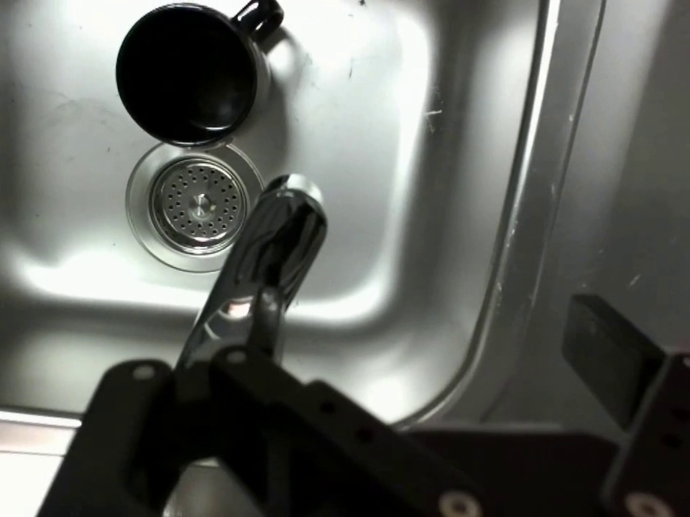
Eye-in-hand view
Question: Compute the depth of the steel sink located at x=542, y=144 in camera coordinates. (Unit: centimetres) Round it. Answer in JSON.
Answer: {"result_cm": 31}

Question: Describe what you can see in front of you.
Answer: I'm looking down into a stainless steel sink with a dark mug sitting beside a round, perforated drain. A shiny chrome faucet reaches over the basin, and the metal has some scratches and bright reflections. Black gripper parts are visible along the bottom and right edges of the view.

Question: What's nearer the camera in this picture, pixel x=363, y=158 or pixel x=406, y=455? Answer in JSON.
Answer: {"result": "pixel x=406, y=455"}

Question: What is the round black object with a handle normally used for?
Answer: Drinking hot beverages

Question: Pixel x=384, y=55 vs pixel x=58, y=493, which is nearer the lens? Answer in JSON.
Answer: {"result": "pixel x=58, y=493"}

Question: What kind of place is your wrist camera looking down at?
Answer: A metal sink basin

